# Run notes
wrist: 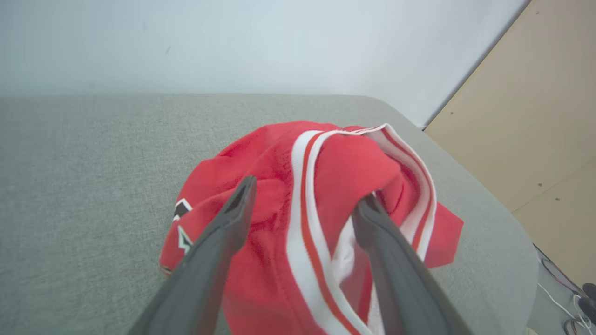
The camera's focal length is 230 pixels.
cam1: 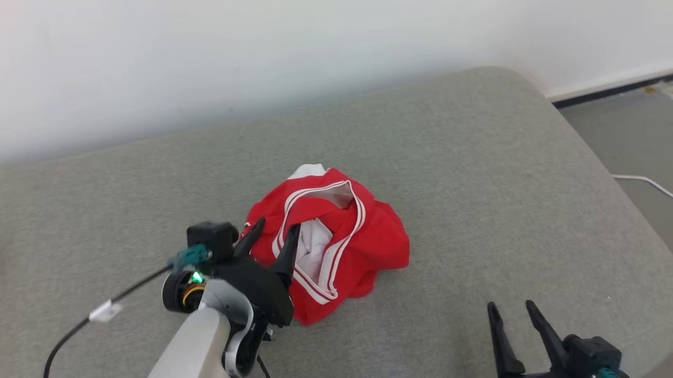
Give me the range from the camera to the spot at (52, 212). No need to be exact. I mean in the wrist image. 15 cm
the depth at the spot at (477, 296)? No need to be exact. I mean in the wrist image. 27 cm
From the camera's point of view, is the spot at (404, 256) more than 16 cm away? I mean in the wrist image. No
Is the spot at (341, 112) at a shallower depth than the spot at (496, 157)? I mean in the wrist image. Yes
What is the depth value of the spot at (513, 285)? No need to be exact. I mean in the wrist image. 31 cm
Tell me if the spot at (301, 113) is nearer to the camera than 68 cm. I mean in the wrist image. Yes
